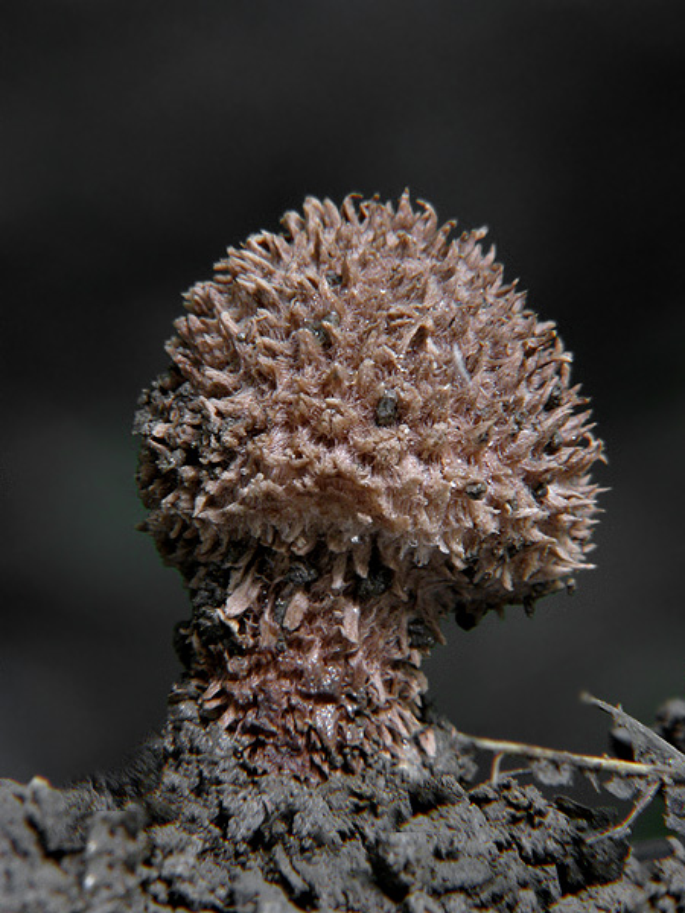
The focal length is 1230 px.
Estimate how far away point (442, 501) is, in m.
0.072
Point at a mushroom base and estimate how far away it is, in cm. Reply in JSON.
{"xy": [308, 661], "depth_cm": 7.4}
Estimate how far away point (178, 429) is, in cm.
7.6
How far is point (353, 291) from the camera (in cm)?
7.4
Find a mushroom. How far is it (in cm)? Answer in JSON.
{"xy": [355, 475], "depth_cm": 7.0}
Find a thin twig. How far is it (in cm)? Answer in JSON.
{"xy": [573, 758], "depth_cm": 7.9}
